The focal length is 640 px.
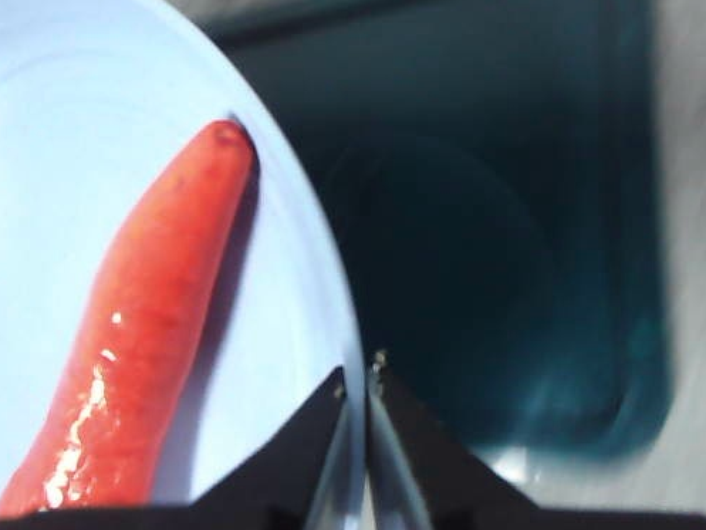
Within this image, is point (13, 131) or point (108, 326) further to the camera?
point (13, 131)

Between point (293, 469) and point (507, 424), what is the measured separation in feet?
0.438

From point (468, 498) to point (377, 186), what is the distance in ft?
0.502

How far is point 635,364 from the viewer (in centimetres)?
19.0

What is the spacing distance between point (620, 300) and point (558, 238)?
0.026m

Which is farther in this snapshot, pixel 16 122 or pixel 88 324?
pixel 16 122

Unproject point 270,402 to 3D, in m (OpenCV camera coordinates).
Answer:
(-0.020, 0.034, 0.159)

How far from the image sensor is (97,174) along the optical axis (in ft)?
0.589

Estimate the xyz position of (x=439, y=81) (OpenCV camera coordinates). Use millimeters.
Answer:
(29, -62, 214)

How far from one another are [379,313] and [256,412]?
7.3cm

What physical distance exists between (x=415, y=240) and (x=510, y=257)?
0.033 meters

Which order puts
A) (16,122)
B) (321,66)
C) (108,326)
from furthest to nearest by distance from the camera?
1. (321,66)
2. (16,122)
3. (108,326)

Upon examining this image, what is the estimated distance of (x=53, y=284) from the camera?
0.627ft

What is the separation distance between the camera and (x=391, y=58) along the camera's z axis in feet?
0.726

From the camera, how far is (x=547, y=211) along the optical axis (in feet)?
0.659

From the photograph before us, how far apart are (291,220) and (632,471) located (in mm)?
131

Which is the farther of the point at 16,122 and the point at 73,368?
the point at 16,122

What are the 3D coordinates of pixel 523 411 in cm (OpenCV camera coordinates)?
(5.4, 4.7, 20.4)

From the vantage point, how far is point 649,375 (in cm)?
18.9

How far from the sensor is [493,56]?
20.7cm

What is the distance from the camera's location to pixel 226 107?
0.155 metres

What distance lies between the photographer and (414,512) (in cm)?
8.4

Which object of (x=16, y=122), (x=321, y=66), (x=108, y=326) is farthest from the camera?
(x=321, y=66)
